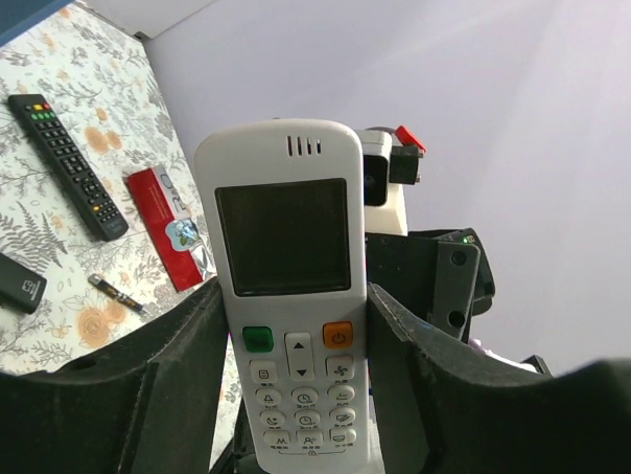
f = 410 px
Measured from the camera, the surface at (115, 468) is 6 centimeters away.
The image puts the surface at (296, 189) at a depth of 12 centimeters.
In terms of distance to the camera, between the surface at (434, 294) and the surface at (251, 145) the larger belongs to the surface at (434, 294).
Between the surface at (439, 384) and the surface at (52, 274), the lens is nearest to the surface at (439, 384).
In the real scene, the surface at (115, 468) and the surface at (434, 294) are separated by 18 centimeters, point to point.
The depth of the surface at (77, 129) is 52 centimeters.
distance from the surface at (439, 384) to the surface at (251, 145) is roughly 8 centimeters
